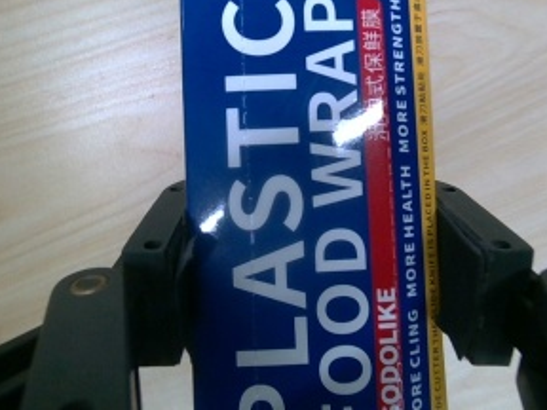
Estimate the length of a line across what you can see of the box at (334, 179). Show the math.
True size ≈ 5.1 cm
Endpoints: (188, 184), (432, 177)
Apparent size = √((432 − 188)² + (184 − 177)²) = 244 px
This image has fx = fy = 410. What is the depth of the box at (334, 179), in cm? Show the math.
Distance = focal length × true size ÷ apparent size = 410 × 5.1 ÷ 244 = 8.6 cm
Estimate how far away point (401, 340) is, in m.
0.083
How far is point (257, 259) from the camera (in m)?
0.084
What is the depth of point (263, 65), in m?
0.088
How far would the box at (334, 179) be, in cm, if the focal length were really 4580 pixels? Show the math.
Distance = focal length × true size ÷ apparent size = 4580 × 5.1 ÷ 244 = 95.7 cm
